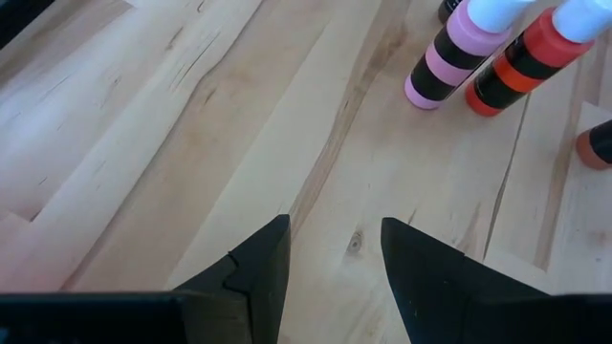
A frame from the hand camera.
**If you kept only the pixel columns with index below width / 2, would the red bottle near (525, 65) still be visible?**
no

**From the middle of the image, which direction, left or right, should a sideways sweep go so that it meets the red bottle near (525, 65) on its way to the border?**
right

